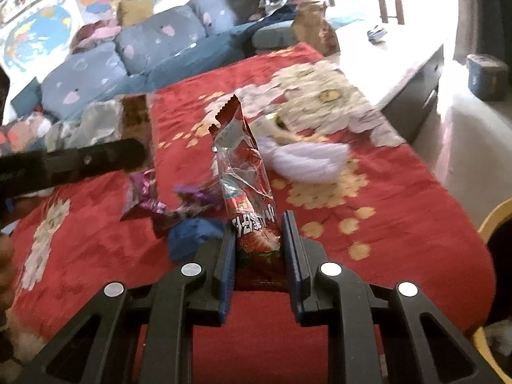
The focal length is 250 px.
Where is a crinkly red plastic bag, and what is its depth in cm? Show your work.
Pixel: (242, 174)
Opposite edges: (224, 199), (271, 191)
Size in the image = √((271 − 224)² + (199 − 191)²) = 48 px
Physical size ≈ 2.3 cm
Distance = focal length × physical size ÷ size in the image = 250 × 2.3 ÷ 48 = 12.0 cm
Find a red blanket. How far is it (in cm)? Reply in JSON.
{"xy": [388, 220], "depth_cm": 19.9}
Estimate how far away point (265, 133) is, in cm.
31.2
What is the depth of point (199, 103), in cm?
55.3
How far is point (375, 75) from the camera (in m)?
0.771
